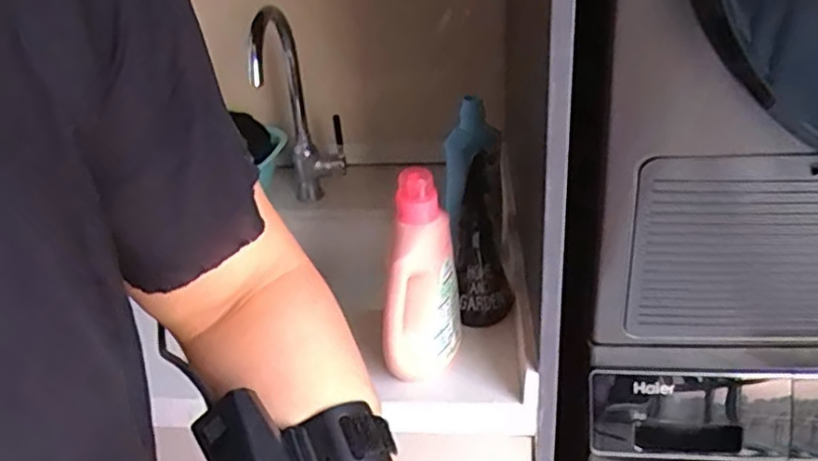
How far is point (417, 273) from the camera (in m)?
0.682
